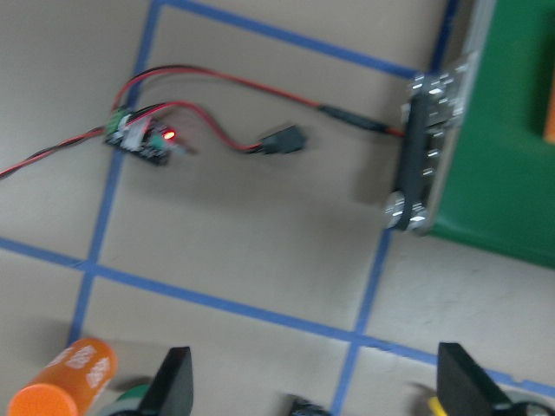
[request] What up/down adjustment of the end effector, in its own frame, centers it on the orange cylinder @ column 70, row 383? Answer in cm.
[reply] Down 7.9cm.
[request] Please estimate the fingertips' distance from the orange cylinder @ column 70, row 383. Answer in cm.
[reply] About 21.3cm.
